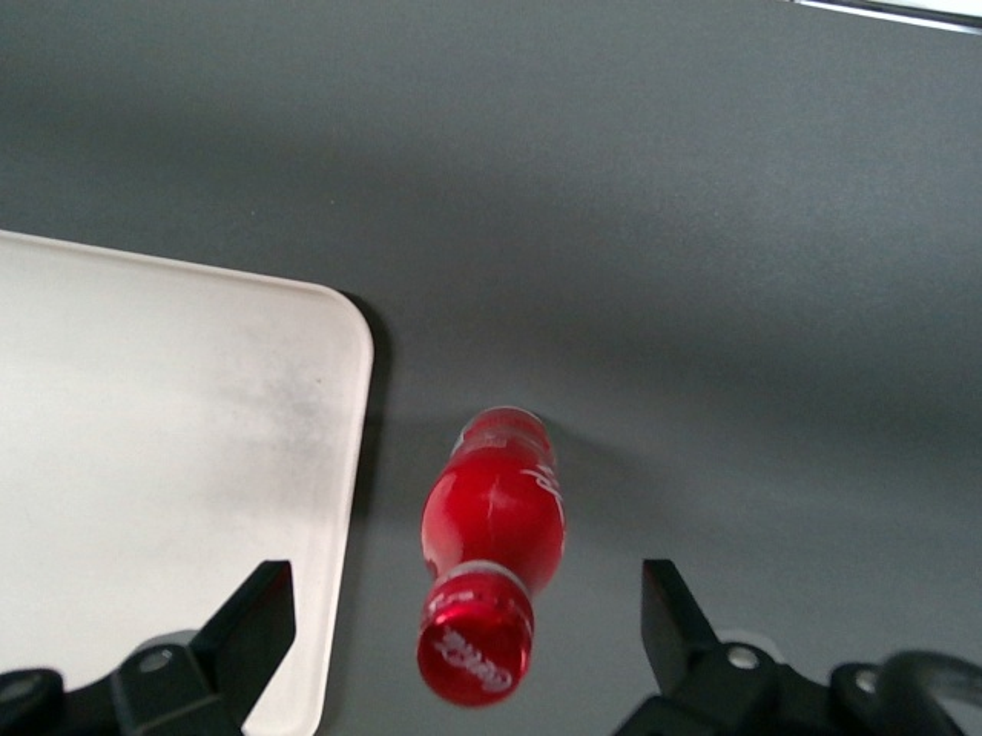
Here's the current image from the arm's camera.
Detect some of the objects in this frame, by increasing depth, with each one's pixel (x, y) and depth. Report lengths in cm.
1. red plastic bottle: [493, 522]; 17.9 cm
2. white tray: [169, 430]; 31.9 cm

